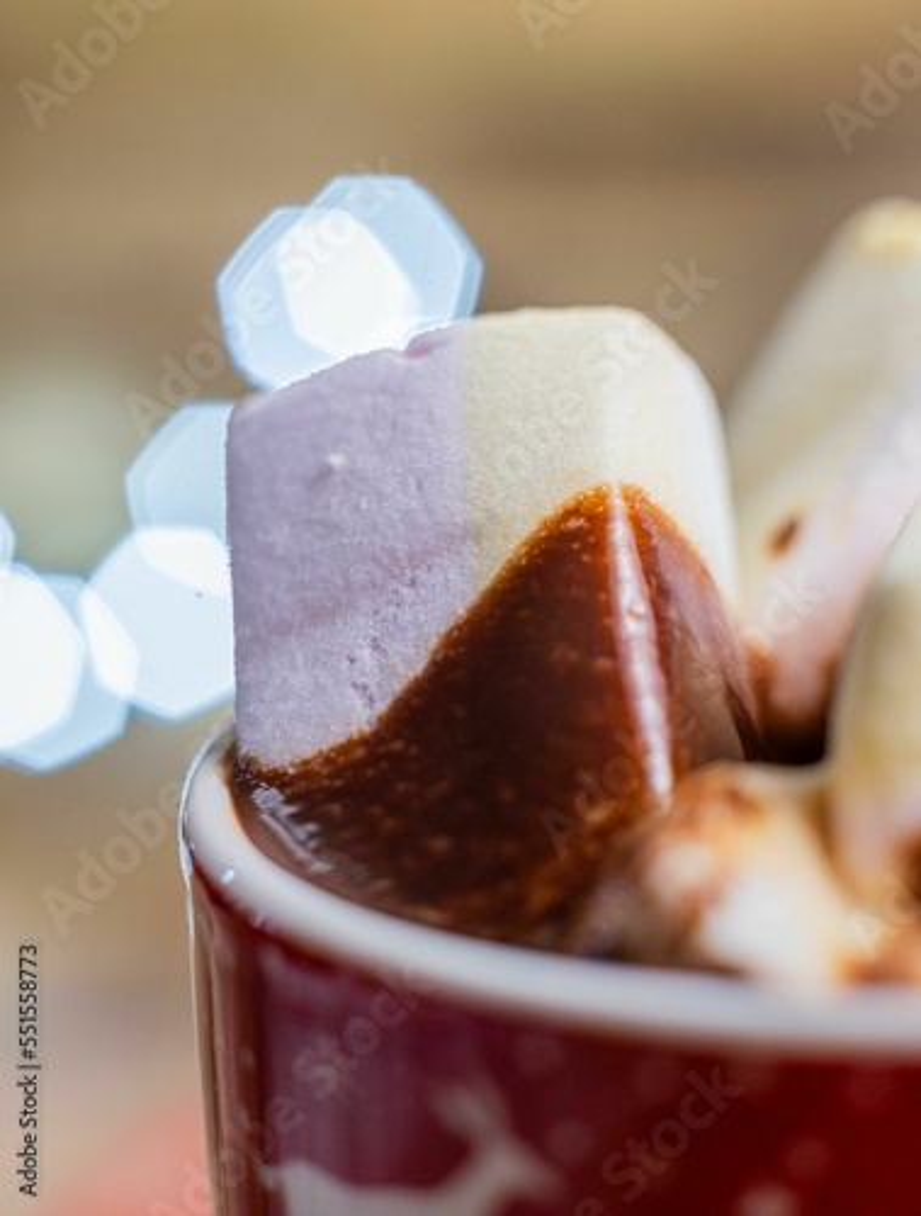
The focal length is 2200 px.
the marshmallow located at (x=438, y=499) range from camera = 10.9 centimetres
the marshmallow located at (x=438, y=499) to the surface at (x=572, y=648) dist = 1.2 centimetres
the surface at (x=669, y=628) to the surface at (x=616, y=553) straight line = 0.5 centimetres
